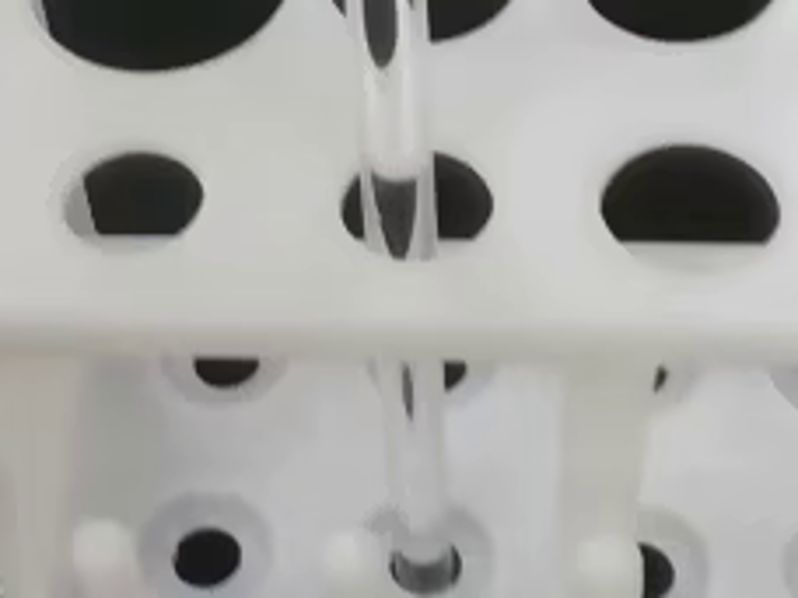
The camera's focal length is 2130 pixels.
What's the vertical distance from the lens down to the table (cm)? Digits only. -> 26.9
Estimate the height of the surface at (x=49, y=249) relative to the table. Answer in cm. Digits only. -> 8.7
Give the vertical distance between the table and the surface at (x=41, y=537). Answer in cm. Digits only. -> 3.9
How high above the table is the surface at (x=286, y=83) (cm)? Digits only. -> 8.8
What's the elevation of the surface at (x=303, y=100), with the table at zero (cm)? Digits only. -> 8.8
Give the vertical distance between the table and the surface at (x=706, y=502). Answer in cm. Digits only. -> 0.0
